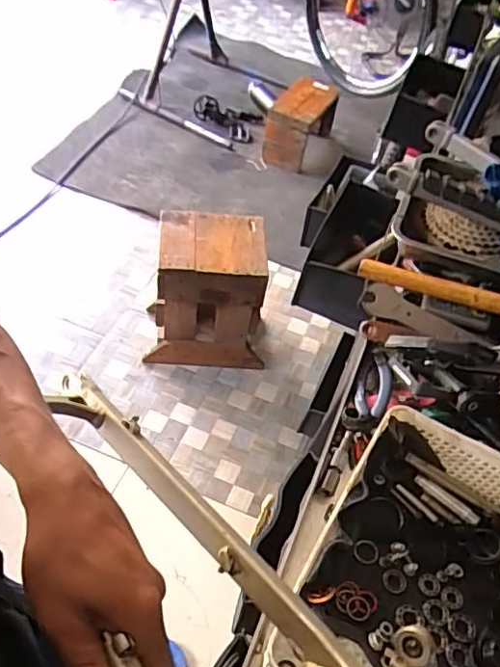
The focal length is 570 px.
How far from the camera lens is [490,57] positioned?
1.103 m

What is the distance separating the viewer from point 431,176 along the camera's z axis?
0.853m

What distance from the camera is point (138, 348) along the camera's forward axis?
185.1 cm

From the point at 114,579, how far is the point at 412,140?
1682mm

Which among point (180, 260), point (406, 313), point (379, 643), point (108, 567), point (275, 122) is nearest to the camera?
point (108, 567)

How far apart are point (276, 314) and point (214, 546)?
1.612 metres

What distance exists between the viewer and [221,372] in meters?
1.889

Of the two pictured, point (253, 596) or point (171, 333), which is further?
point (171, 333)

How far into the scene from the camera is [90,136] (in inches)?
102.03

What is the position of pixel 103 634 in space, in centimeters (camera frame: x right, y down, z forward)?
(-8.4, 17.2, 30.2)

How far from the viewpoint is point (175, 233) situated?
1.656 meters

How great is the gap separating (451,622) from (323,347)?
57.51 inches

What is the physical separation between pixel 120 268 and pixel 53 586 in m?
1.886

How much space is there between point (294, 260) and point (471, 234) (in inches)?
59.26

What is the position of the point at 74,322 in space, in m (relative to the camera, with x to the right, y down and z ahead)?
(-0.573, -0.029, 1.871)

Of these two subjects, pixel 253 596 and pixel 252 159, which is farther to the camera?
pixel 252 159

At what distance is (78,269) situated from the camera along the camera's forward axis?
2.113 metres

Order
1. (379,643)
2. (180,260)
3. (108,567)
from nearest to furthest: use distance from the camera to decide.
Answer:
1. (108,567)
2. (379,643)
3. (180,260)

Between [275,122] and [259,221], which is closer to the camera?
[259,221]

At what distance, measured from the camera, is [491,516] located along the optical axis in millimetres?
641

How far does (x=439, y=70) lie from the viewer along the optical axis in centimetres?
169.5

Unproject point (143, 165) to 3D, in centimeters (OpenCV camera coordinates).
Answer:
(-44.5, -67.2, 248.0)
